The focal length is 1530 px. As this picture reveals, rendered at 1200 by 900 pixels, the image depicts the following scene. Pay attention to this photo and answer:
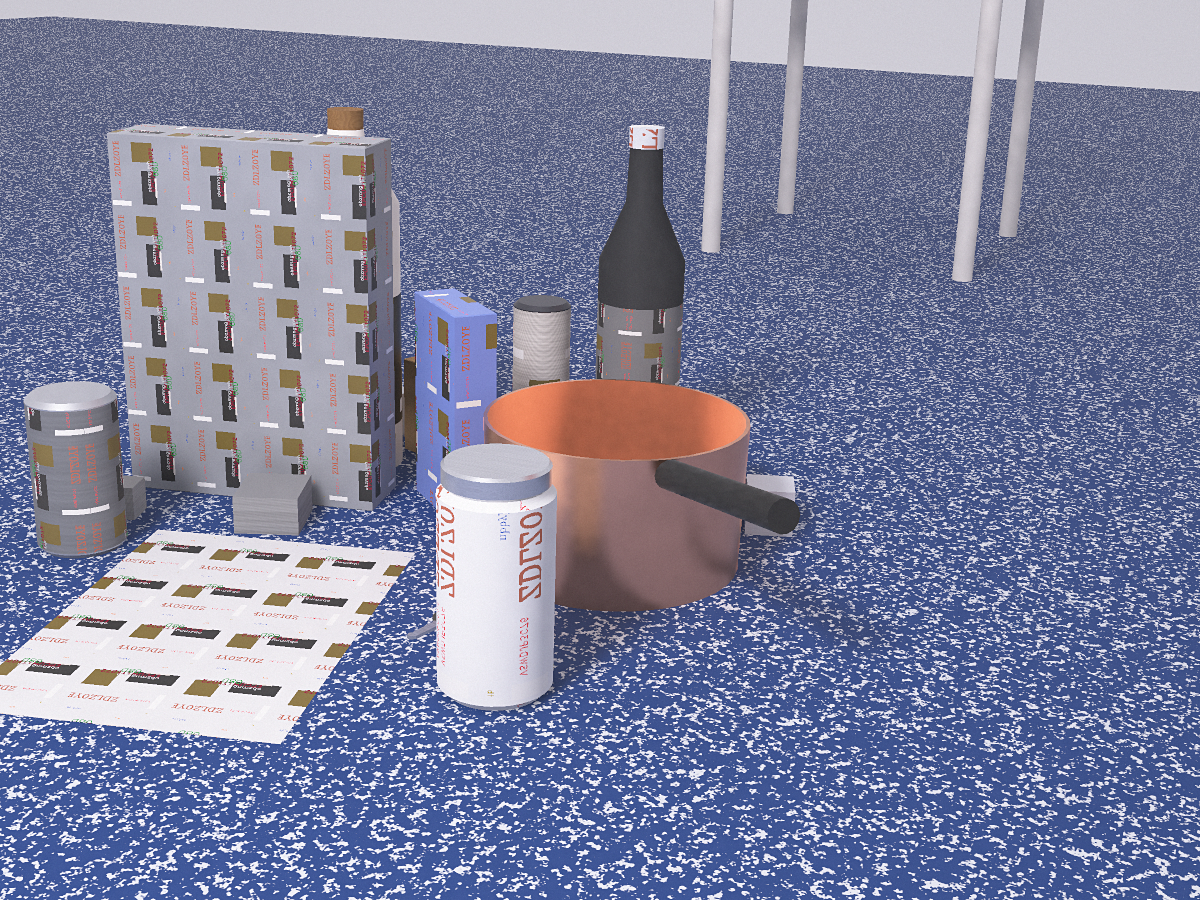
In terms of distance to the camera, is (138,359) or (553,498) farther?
(138,359)

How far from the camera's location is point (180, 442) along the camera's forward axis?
1277 millimetres

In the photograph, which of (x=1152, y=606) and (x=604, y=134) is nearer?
(x=1152, y=606)

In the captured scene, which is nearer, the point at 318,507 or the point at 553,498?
the point at 553,498

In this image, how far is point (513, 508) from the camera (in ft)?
2.966

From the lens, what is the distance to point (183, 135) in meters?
1.199

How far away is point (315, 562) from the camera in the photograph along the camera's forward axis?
1.158 metres

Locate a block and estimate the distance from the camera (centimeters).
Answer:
(272, 504), 120.0 centimeters

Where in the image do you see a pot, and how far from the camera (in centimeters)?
(640,504), 106.5 centimeters

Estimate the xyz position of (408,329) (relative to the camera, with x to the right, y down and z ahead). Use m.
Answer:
(-0.228, -0.144, 1.822)

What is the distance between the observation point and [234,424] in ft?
4.138

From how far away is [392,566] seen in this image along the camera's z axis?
1.156m

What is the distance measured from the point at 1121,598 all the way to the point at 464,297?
1.837 feet

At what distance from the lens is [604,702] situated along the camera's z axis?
0.964 m

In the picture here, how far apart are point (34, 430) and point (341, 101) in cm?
305.5

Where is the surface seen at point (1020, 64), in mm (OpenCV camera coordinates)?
(664, -608, 2412)

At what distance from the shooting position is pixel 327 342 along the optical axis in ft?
4.007

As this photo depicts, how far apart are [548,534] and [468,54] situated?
486.9 cm

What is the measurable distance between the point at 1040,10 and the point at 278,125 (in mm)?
1840
